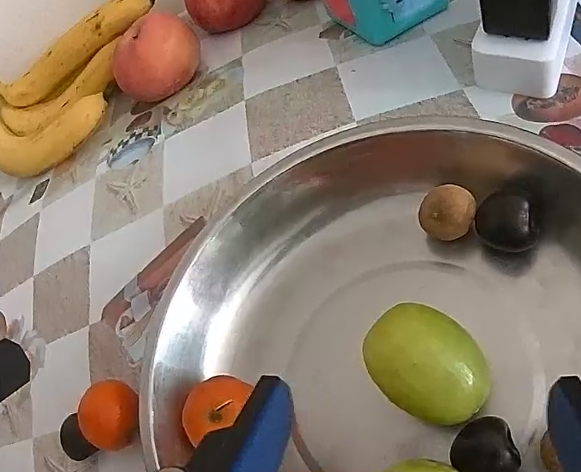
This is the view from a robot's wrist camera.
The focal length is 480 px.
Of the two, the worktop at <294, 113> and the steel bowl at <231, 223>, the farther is the worktop.
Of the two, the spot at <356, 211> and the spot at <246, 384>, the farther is the spot at <356, 211>.
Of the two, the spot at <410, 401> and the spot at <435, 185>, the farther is the spot at <435, 185>.
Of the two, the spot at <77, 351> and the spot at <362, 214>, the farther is the spot at <77, 351>.
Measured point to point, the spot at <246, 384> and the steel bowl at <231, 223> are 0.077 meters apart.
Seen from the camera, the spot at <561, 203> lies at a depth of 0.181 meters.
